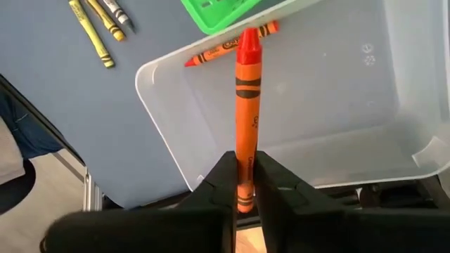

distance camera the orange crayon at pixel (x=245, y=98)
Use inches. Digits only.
3.0

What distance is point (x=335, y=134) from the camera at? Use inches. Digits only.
8.4

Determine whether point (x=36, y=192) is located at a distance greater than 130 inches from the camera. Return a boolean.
false

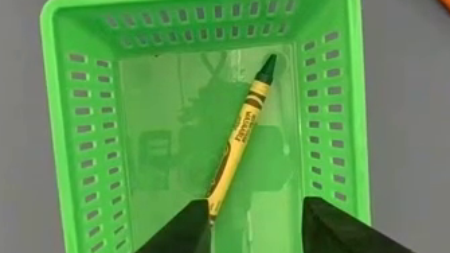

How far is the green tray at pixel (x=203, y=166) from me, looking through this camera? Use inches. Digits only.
8.4

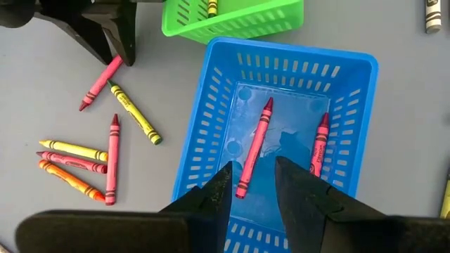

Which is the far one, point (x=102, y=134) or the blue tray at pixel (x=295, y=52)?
point (x=102, y=134)

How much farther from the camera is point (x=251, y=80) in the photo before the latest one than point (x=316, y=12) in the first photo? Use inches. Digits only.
1.6

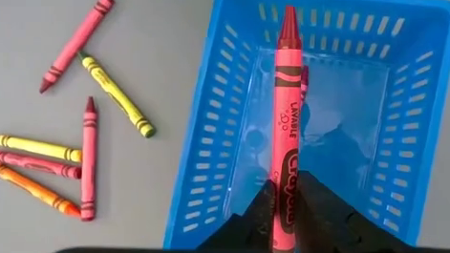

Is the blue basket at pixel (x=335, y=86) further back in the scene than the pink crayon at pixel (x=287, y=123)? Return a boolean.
true

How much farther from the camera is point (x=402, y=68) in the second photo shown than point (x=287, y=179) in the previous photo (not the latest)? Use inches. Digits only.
5.0

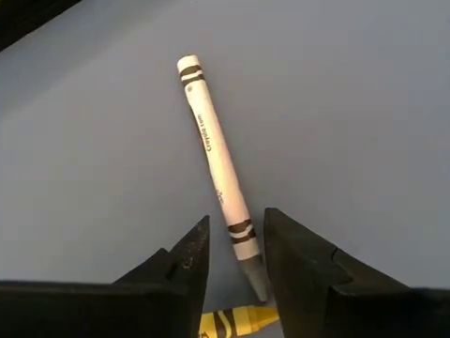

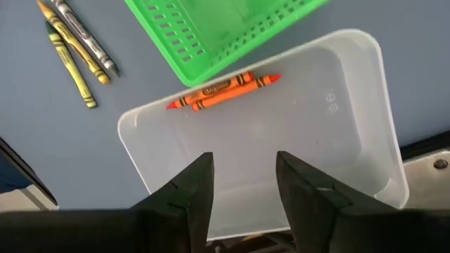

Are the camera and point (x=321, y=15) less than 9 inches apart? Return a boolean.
true

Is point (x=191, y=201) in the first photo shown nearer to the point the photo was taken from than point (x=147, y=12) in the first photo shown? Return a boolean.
true

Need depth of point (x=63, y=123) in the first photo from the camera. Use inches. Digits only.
12.5

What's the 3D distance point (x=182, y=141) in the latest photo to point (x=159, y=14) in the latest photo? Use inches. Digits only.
5.0

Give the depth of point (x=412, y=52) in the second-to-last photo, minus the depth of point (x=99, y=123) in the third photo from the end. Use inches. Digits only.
-4.3

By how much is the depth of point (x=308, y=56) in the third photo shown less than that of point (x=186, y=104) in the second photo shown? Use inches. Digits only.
2.3

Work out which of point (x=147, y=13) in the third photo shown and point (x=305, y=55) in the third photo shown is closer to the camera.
point (x=305, y=55) in the third photo shown

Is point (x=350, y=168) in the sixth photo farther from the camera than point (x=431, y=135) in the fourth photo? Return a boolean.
true

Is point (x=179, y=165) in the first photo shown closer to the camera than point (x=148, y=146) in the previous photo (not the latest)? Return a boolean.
false

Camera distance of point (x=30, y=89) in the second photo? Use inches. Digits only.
8.3

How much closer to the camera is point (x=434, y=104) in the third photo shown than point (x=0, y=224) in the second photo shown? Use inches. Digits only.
1.4

